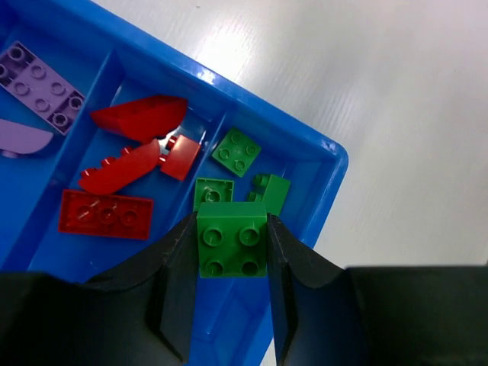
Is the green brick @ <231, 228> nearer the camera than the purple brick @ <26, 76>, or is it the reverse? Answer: Closer: the green brick
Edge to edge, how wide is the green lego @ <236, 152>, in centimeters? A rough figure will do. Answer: That'd be about 3 centimeters.
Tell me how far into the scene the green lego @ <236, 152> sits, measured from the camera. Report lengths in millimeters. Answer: 249 millimeters or so.
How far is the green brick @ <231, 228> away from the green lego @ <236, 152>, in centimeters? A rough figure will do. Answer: Approximately 13 centimeters.
